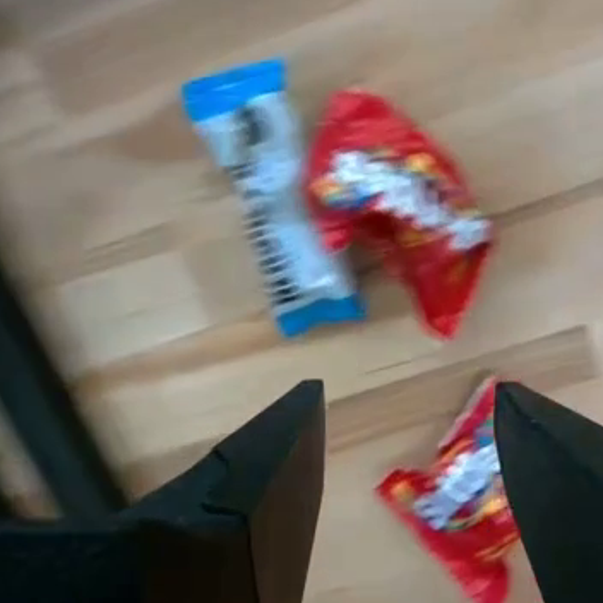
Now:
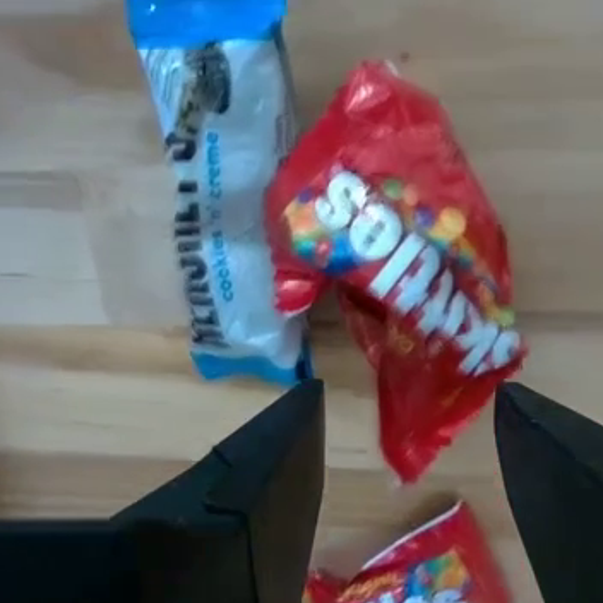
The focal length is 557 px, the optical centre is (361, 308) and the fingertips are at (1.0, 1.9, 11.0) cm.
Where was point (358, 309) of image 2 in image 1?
[378, 236]
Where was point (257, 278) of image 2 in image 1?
[309, 240]
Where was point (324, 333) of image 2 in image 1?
[361, 277]
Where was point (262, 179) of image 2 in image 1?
[296, 176]
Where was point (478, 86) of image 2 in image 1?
[413, 82]
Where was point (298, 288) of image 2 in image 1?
[339, 234]
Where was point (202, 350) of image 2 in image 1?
[283, 310]
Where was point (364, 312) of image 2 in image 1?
[381, 237]
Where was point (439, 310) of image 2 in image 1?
[429, 211]
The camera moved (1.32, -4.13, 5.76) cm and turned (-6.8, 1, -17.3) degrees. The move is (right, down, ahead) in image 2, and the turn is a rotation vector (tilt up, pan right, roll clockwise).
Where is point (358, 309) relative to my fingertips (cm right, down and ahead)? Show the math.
In image 1: (378, 236)
Lens distortion: small
Without the rotation = (378, 236) rotated by (6.8, -1, 17.3) degrees = (400, 176)
Parallax in y = 176 - 309 = -133 px
Pixels from centre = 176 - 308 = -132 px
Depth = (focal length * move down - pixels from centre * move ahead) / parallax = (557 * (-4.13) - (-132) * 5.76) / (-133) = (-2300.41 - (-760.32)) / (-133) = -1540.09 / (-133) = 11.6 cm
Right of the camera = (x - centre x) * depth / focal length = (358 - 361) * 11.6 / 557 = -0.1 cm
Down from the camera = (y - centre y) * depth / focal length = (309 - 308) * 11.6 / 557 = 0.0 cm
From the fingertips = (right, down, depth) - fingertips = (-0.1, 0.0, 11.6) - (1.0, 1.9, 11.0) = (-1.1, -1.9, 0.6) cm
If I closed now, would that point be between the fingertips? maybe
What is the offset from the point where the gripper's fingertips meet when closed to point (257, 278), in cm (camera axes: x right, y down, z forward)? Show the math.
In image 1: (309, 240)
Lens distortion: small
Without the rotation = (309, 240) rotated by (6.8, -1, 17.3) degrees = (331, 158)
Parallax in y = 158 - 278 = -120 px
Pixels from centre = 158 - 308 = -150 px
Depth = (focal length * move down - pixels from centre * move ahead) / parallax = (557 * (-4.13) - (-150) * 5.76) / (-120) = (-2300.41 - (-864)) / (-120) = -1436.41 / (-120) = 12.0 cm
Right of the camera = (x - centre x) * depth / focal length = (257 - 361) * 12.0 / 557 = -2.2 cm
Down from the camera = (y - centre y) * depth / focal length = (278 - 308) * 12.0 / 557 = -0.6 cm
From the fingertips = (right, down, depth) - fingertips = (-2.2, -0.6, 12.0) - (1.0, 1.9, 11.0) = (-3.2, -2.5, 1.0) cm
If I closed now, would that point be between the fingertips? no
